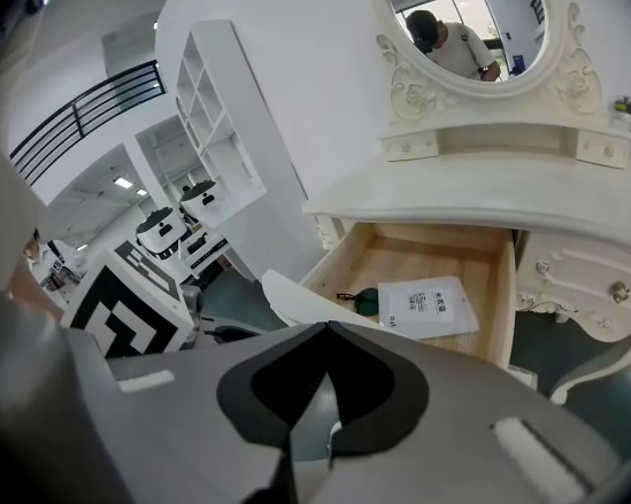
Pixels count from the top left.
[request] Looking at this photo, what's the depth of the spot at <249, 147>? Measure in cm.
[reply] 82 cm.
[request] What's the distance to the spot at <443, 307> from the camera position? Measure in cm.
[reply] 23 cm.
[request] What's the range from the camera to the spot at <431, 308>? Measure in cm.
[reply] 23 cm.
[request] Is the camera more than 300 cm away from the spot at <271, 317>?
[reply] Nope.
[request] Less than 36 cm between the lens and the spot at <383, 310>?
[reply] Yep.
